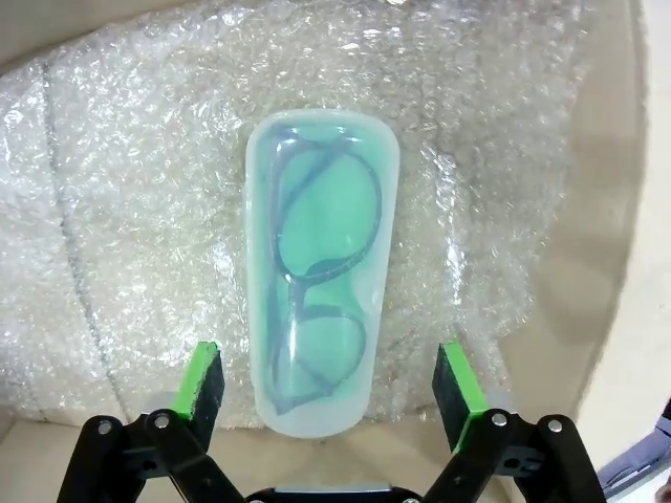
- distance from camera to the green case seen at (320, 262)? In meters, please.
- Maybe 0.162 meters.
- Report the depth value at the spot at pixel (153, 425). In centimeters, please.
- Maybe 8.8 centimeters.
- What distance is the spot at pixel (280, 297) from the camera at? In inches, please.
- Estimated at 6.5 inches.
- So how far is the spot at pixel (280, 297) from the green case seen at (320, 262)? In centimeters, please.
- 2.3 centimeters or so.
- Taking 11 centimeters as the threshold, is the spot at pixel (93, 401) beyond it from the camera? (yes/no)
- Yes
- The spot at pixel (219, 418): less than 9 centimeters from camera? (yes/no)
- No
